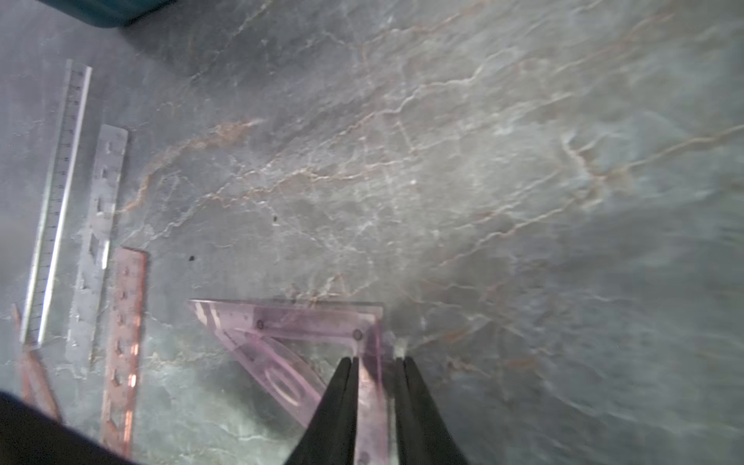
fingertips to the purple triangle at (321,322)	3 cm
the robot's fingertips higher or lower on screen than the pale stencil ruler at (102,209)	lower
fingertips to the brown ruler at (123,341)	18 cm
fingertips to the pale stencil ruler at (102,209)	22 cm
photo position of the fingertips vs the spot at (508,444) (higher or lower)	higher
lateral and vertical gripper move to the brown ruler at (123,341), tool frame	16 cm left, 5 cm down
